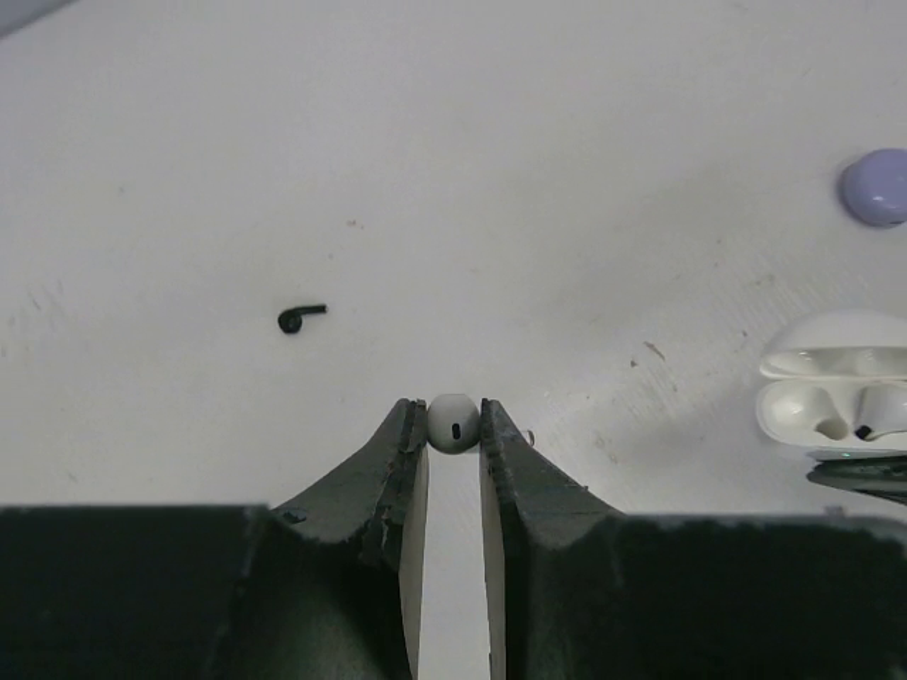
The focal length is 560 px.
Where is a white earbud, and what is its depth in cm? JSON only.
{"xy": [451, 411], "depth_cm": 14.4}
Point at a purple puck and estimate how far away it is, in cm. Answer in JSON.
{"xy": [873, 183], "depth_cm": 34.3}
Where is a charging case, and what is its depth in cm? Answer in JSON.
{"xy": [829, 354], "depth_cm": 16.2}
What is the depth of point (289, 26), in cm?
42.3
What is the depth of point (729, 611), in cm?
3.0
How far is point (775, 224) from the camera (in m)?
0.360
